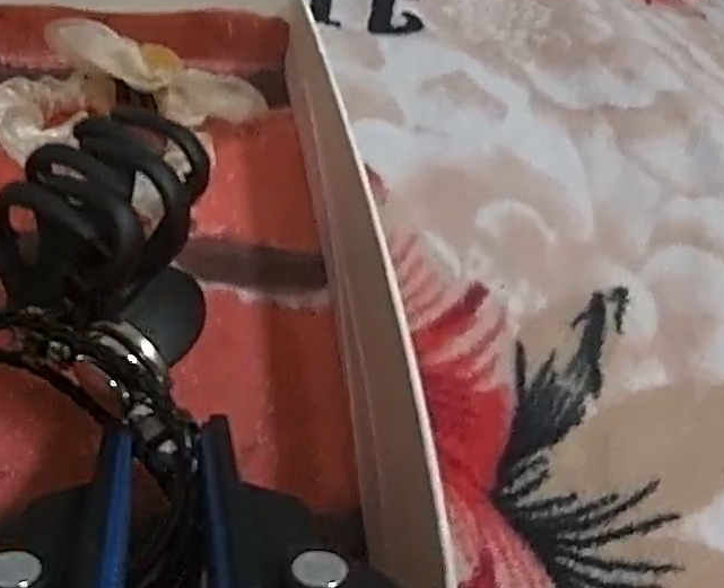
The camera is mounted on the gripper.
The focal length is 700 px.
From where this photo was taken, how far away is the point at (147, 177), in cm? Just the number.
12.7
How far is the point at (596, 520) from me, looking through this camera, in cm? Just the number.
15.7
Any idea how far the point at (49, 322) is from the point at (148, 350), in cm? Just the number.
2.2
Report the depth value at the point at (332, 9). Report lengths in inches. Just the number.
11.4
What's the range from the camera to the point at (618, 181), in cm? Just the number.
24.6
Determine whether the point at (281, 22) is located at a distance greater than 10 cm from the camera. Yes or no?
Yes.
